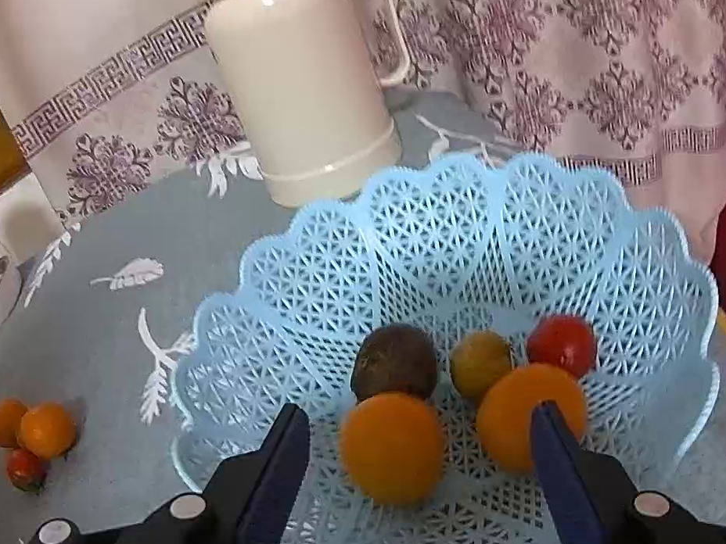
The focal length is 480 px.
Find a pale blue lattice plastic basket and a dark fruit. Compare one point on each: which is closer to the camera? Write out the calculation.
Pale blue lattice plastic basket: at (456, 247), depth ≈ 26.0 cm
Dark fruit: at (395, 359), depth ≈ 19.3 cm
Comparison: 19.3 < 26.0
Closer to the camera: dark fruit
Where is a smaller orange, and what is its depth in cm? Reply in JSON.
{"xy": [48, 430], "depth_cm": 22.3}
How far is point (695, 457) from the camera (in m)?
0.152
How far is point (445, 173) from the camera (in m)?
0.256
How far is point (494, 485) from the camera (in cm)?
17.2
